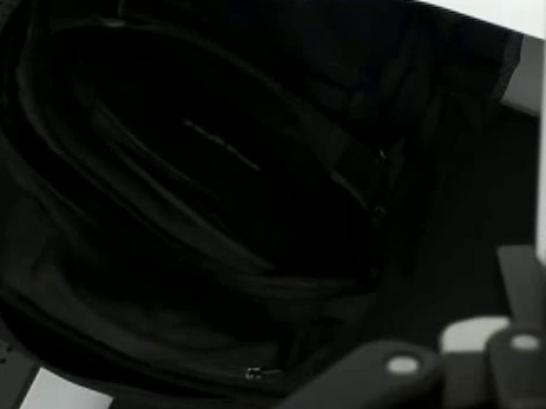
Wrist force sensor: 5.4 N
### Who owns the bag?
The photo can't tell me that.

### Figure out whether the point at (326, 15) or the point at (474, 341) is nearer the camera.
point at (474, 341)

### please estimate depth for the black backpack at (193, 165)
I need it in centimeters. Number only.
56.5

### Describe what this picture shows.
A dark, close view looks down on an open black fabric bag with zippers, with part of a gripper at the lower right.

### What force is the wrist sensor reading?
5.4 N

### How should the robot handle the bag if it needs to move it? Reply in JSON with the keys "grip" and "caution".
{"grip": "pinch a firm fold or edge of the fabric", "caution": "lift slowly and keep the opening upward so nothing falls out"}

